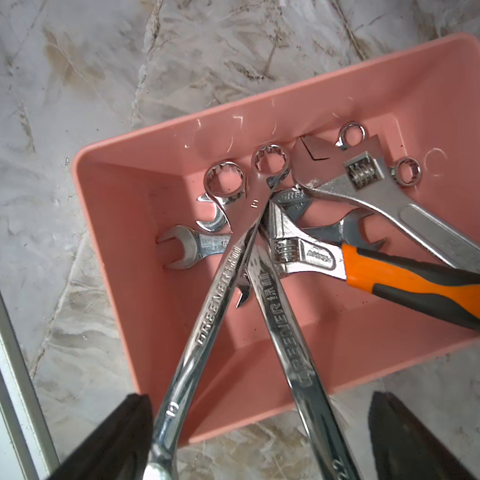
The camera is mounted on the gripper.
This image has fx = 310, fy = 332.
Q1. What is the current distance between the fingertips and the orange-handled adjustable wrench near (434,289)?
1. 2.5 inches
2. 1.3 inches
3. 5.0 inches
4. 0.6 inches
A1. 3

